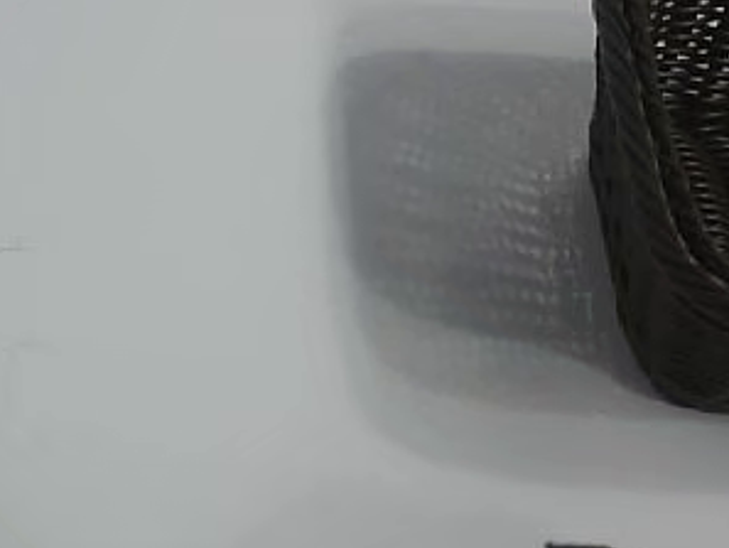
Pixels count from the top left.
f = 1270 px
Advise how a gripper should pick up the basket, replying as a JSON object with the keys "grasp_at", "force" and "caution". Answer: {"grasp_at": "the rim, with one finger inside and one outside the wall", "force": "gentle to moderate", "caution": "move the camera to see the whole basket first, and avoid crushing or snagging the weave"}
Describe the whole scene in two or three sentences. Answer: A dark woven basket is partly in view at the right edge, resting on a plain, pale grey-white surface. It casts a soft shadow to its left, with small flecks of light showing through the weave. Most of the surface is empty, apart from a small dark shape cut off at the bottom edge.
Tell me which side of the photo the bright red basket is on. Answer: Right side, but it's dark brown or black.
Which one is more distant from the lens: the basket near <649, 224> or the surface at <187, 18>? Answer in a sentence. Answer: Depth comparison of the basket near <649, 224> and the surface at <187, 18>: the farther is the surface at <187, 18>.
